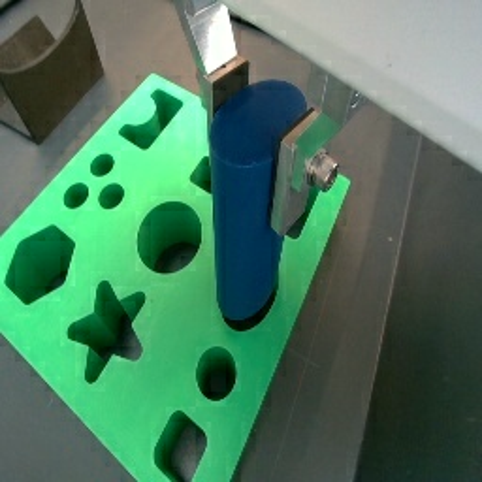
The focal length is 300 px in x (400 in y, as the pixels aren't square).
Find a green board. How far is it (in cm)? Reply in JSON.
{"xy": [104, 294], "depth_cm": 22.9}
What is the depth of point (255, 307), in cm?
18.1
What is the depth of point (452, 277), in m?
0.209
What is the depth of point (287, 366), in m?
0.245
